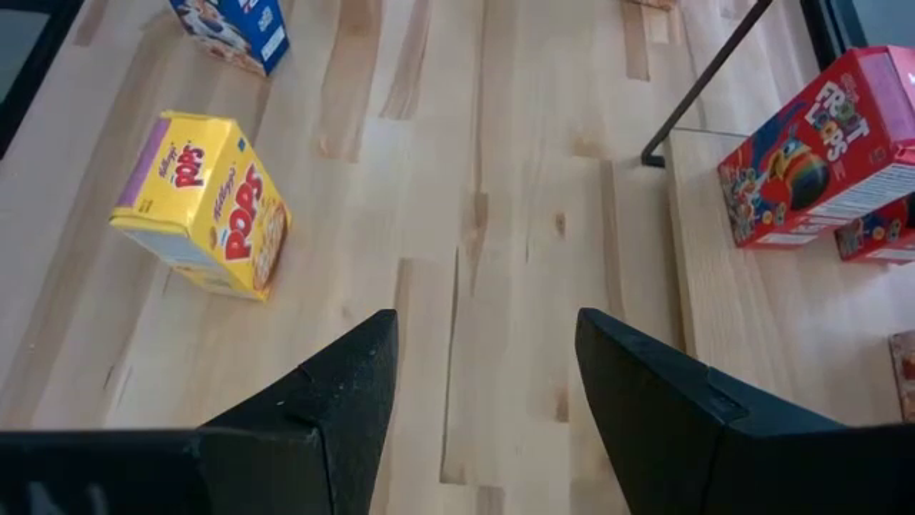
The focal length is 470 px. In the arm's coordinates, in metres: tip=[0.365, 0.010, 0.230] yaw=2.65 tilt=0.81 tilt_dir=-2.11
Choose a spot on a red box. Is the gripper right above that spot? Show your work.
Red box: pixel (875, 241)
Spot straight below the gripper: (453, 427)
Error right in the image ≈ 0.282 m
Error up in the image ≈ 0.115 m
Image right, in the arm's axes = (cos(yaw), sin(yaw)) = (cos(2.65), sin(2.65)) = (-0.882, 0.472)
Image up, in the arm's axes = (-sin(yaw), cos(yaw)) = (-0.472, -0.882)
Move = error right · image right + error up · image up = 0.282 · (-0.882, 0.472) + 0.115 · (-0.472, -0.882) = (-0.303, 0.032) m
New position = tip + move = (0.365, 0.010) + (-0.303, 0.032) = (0.062, 0.042) m
Length of the move = √((-0.303)² + 0.032²) = 0.305 m
Lined up (within 0.02 m)? 0.305 ≥ 0.02, so no
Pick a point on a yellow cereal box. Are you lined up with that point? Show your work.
Yellow cereal box: pixel (202, 209)
Spot straight below the gripper: (453, 427)
Error right in the image ≈ -0.136 m
Error up in the image ≈ 0.091 m
Image right, in the arm's axes = (cos(yaw), sin(yaw)) = (cos(2.65), sin(2.65)) = (-0.882, 0.472)
Image up, in the arm's axes = (-sin(yaw), cos(yaw)) = (-0.472, -0.882)
Move = error right · image right + error up · image up = -0.136 · (-0.882, 0.472) + 0.091 · (-0.472, -0.882) = (0.077, -0.144) m
New position = tip + move = (0.365, 0.010) + (0.077, -0.144) = (0.442, -0.134) m
Length of the move = √(0.077² + (-0.144)²) = 0.163 m
Lined up (within 0.02 m)? 0.163 ≥ 0.02, so no
